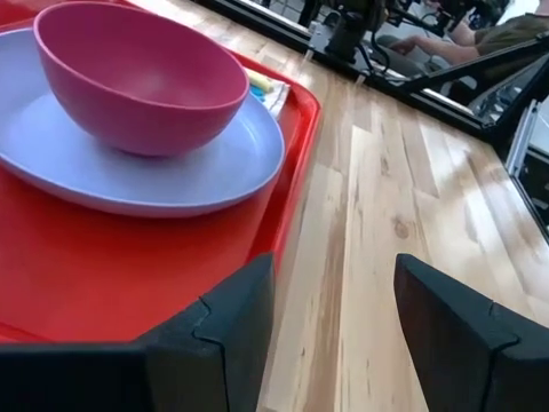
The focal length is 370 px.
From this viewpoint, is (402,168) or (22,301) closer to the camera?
(22,301)

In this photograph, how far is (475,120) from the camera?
2.399 ft

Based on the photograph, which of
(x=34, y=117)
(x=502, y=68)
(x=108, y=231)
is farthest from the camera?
(x=502, y=68)

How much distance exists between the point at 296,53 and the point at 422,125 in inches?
10.59

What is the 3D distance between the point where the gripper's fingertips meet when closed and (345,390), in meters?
0.16

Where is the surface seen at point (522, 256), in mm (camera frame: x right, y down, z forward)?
(315, 65, 442)

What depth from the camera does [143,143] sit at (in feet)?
0.89

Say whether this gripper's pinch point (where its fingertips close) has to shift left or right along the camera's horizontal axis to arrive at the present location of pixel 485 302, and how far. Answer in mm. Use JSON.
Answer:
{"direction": "right", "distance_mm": 23}

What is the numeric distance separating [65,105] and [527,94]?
74.3cm

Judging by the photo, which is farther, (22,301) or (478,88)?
(478,88)

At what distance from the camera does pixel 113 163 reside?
303mm

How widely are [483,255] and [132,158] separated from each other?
1.264ft

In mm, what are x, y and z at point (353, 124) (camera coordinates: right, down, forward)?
(120, -123, 549)

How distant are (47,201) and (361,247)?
0.836ft

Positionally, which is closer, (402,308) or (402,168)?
(402,308)

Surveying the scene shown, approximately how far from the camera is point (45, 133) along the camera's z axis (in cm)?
30.3

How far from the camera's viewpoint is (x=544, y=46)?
1.962 ft

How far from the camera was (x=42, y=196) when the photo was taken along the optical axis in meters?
0.26

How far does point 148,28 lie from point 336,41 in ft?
1.44

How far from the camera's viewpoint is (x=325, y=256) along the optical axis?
32.2 centimetres

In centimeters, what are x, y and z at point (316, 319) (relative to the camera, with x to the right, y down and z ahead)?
(3.1, 8.3, 26.9)

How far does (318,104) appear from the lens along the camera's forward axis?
1.598ft

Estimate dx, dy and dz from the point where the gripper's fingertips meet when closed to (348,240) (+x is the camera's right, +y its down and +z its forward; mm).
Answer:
(51, 13, 240)

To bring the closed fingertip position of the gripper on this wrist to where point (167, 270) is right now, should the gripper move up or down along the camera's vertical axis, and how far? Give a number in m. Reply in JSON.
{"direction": "down", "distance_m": 0.023}

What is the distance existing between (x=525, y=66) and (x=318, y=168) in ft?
1.65

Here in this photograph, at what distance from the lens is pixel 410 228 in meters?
0.40

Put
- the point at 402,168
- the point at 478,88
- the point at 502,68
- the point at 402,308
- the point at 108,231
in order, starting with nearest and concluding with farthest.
the point at 402,308 < the point at 108,231 < the point at 402,168 < the point at 502,68 < the point at 478,88
